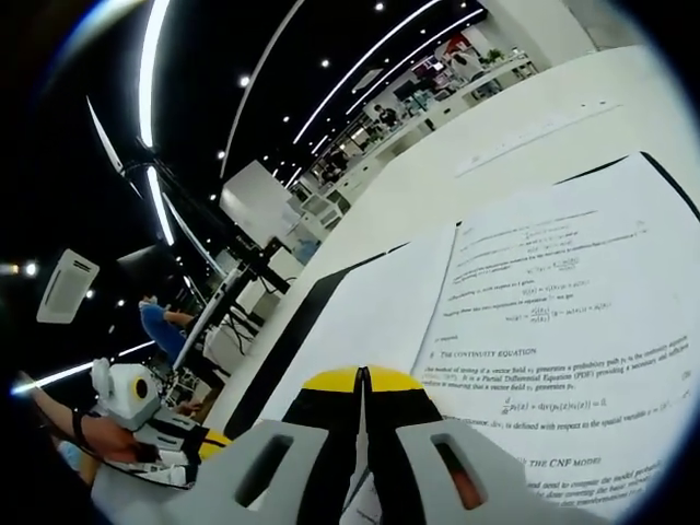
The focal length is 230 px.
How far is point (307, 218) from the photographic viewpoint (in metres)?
3.478

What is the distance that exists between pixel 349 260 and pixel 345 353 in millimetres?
209

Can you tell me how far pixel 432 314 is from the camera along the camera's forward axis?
147 mm

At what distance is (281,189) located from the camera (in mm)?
4429

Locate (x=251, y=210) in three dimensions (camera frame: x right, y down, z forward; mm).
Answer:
(-2094, -1115, 4058)

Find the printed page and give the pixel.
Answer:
(569, 317)

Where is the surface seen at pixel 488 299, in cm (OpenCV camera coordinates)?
(7.5, 1.8, 11.8)

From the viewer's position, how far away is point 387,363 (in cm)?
14.5

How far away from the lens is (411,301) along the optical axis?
0.176 metres

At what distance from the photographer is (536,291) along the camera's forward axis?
94 mm

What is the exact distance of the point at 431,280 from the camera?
0.570 ft

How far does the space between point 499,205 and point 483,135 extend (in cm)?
29.0

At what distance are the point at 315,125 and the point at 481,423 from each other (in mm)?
6057

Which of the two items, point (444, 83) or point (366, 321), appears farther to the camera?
point (444, 83)

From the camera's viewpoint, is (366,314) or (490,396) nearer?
(490,396)

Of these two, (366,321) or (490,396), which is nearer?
(490,396)

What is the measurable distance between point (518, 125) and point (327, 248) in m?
0.504

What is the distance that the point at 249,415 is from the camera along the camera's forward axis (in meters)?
0.237
